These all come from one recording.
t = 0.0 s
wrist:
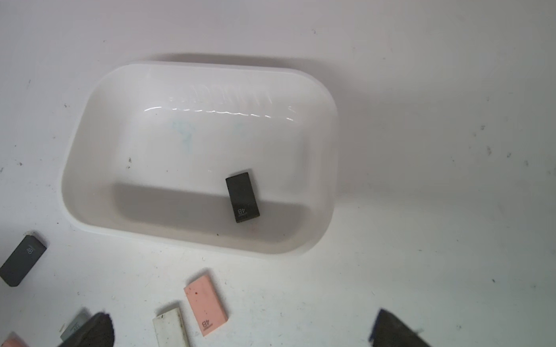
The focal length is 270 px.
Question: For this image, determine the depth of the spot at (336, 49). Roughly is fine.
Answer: approximately 34 cm

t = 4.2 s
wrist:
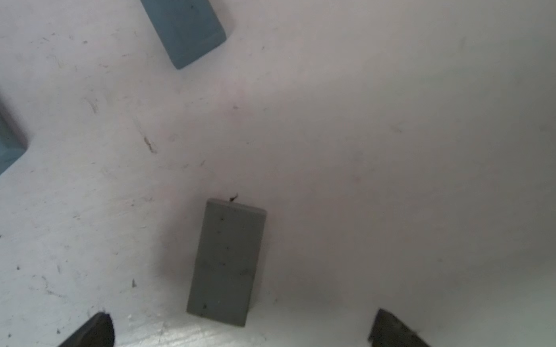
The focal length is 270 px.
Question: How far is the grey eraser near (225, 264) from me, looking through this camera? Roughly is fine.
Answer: approximately 11 cm

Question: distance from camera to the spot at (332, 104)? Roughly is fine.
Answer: approximately 12 cm

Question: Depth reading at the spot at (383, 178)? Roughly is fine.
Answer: approximately 12 cm

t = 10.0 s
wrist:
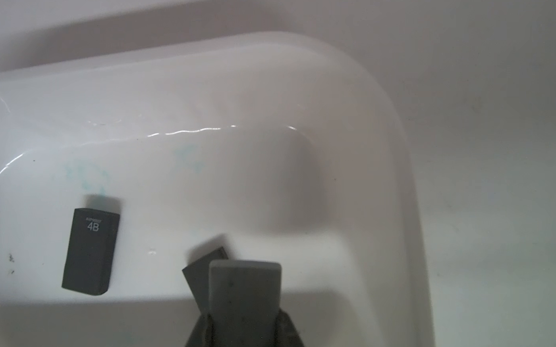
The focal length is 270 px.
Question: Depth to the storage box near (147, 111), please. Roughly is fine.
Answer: approximately 13 cm

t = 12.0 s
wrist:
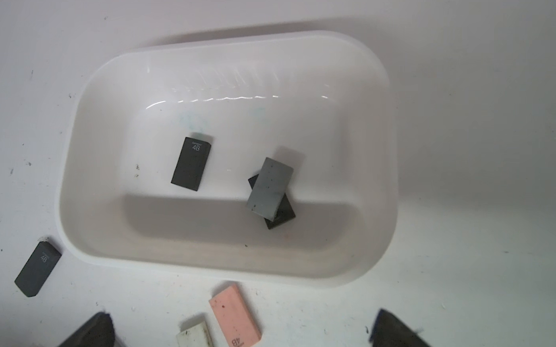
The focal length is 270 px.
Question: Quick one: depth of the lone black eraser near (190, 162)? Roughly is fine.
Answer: approximately 24 cm

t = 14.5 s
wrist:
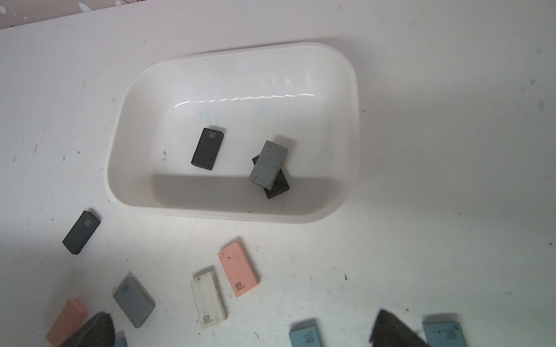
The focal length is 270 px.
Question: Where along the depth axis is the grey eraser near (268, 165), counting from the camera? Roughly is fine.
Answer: approximately 28 cm

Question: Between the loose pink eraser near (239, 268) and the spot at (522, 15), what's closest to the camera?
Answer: the loose pink eraser near (239, 268)

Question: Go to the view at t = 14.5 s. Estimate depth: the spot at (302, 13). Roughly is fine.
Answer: approximately 36 cm

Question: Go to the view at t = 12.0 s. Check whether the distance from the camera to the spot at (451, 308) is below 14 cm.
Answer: no

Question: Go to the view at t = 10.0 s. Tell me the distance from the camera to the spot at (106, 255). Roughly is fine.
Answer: approximately 14 cm

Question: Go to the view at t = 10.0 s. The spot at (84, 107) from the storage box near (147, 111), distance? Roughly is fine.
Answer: approximately 3 cm

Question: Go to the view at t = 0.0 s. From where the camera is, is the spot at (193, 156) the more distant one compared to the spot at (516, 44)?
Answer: no

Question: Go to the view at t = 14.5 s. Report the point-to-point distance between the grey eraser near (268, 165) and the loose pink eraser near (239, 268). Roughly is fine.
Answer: approximately 10 cm

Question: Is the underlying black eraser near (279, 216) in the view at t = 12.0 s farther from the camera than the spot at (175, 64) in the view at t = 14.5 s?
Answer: no

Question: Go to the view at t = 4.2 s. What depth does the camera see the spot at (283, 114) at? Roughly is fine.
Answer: approximately 12 cm

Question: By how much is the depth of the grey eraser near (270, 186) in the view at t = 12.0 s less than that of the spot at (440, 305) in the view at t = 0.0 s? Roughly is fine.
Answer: 4 cm

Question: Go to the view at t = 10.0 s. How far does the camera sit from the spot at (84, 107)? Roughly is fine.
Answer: approximately 12 cm

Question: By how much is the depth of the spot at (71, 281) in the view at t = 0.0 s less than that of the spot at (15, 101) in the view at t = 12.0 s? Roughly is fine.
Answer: 4 cm

